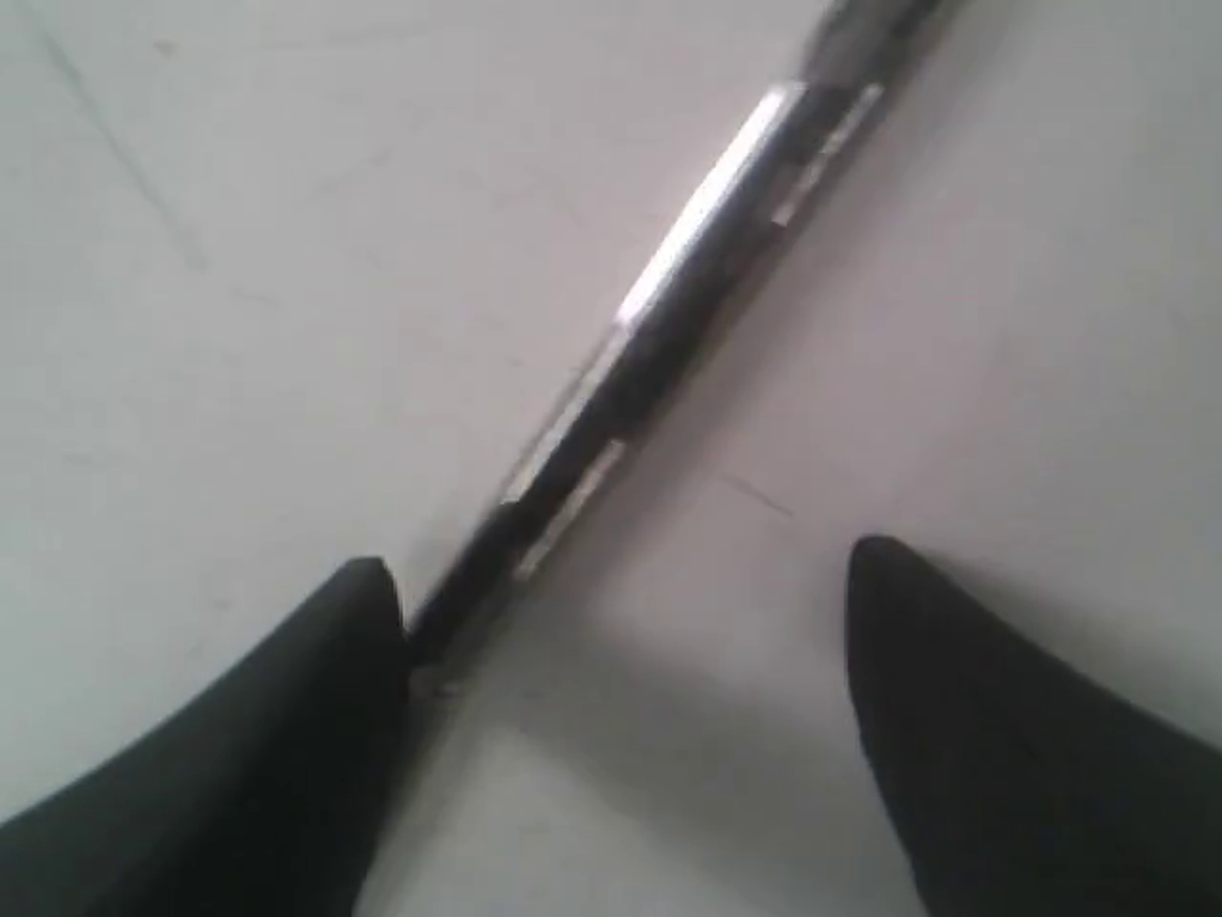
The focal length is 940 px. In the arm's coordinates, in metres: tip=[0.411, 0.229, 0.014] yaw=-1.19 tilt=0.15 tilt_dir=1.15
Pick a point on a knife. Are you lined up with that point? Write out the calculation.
Knife: pixel (705, 247)
Where the gripper would land: (607, 656)
Error right in the picture ≈ 0.010 m
Error up in the picture ≈ 0.052 m
Picture right, in the arm's axes = (cos(yaw), sin(yaw)) = (cos(-1.19), sin(-1.19)) = (0.372, -0.928)
Picture up, in the arm's axes = (-sin(yaw), cos(yaw)) = (0.928, 0.372)
Move = error right × picture right + error up × picture up = 0.010 × (0.372, -0.928) + 0.052 × (0.928, 0.372) = (0.052, 0.010) m
Goal = tip + move = (0.411, 0.229) + (0.052, 0.010) = (0.463, 0.239) m
Distance to move = √(0.052² + 0.010²) = 0.053 m
Lined up (within 0.02 m)? 0.053 ≥ 0.02, so no
